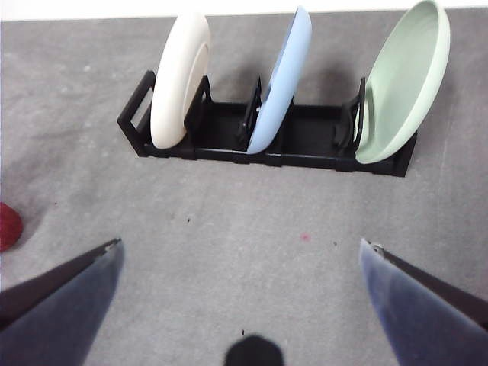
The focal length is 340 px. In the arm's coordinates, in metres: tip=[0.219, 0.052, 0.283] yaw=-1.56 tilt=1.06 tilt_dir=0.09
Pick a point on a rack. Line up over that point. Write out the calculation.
Rack: at (276, 160)
Spot straight below the gripper: below the image
Gap right in the image ≈ 0.007 m
Gap up in the image ≈ 0.269 m
Image right, in the arm's axes = (cos(yaw), sin(yaw)) = (cos(-1.56), sin(-1.56)) = (0.011, -1.000)
Image up, in the arm's axes = (-sin(yaw), cos(yaw)) = (1.000, 0.011)
Move = gap right × image right + gap up × image up = 0.007 × (0.011, -1.000) + 0.269 × (1.000, 0.011) = (0.269, -0.004) m
New position = tip + move = (0.219, 0.052) + (0.269, -0.004) = (0.488, 0.048) m
Distance to move = √(0.269² + (-0.004)²) = 0.269 m
Lined up before moving (within 0.02 m)? 0.269 ≥ 0.02, so no
